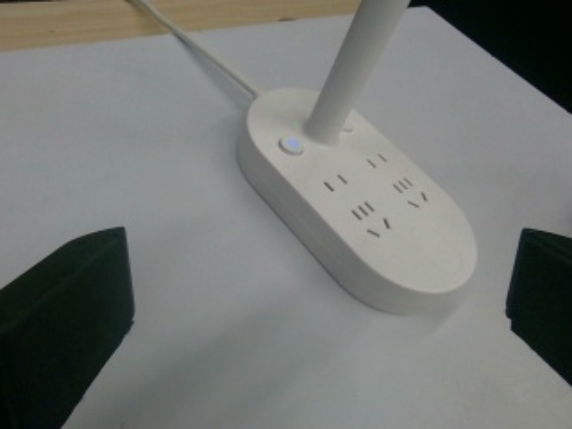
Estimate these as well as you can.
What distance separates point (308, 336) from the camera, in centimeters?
Approx. 20.4 cm
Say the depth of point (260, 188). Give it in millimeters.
Approx. 247 mm
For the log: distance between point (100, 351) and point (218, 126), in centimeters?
Approx. 22.5 cm
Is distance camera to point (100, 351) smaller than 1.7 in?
No
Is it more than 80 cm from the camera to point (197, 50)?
No
